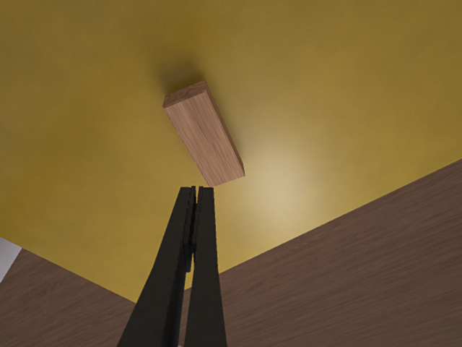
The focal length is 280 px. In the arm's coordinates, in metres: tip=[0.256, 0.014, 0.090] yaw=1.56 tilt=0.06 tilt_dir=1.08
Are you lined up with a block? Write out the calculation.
Block: at (204, 133)
Where the gripper would land: (200, 119)
Offset right in the image ≈ 0.002 m
Offset up in the image ≈ -0.010 m
Image right, in the arm's axes = (cos(yaw), sin(yaw)) = (cos(1.56), sin(1.56)) = (0.011, 1.000)
Image up, in the arm's axes = (-sin(yaw), cos(yaw)) = (-1.000, 0.011)
Move = offset right × image right + offset up × image up = 0.002 × (0.011, 1.000) + (-0.010) × (-1.000, 0.011) = (0.010, 0.002) m
New position = tip + move = (0.256, 0.014) + (0.010, 0.002) = (0.266, 0.016) m
Length of the move = √(0.010² + 0.002²) = 0.010 m
Lined up (within 0.02 m)? 0.010 < 0.02, so yes
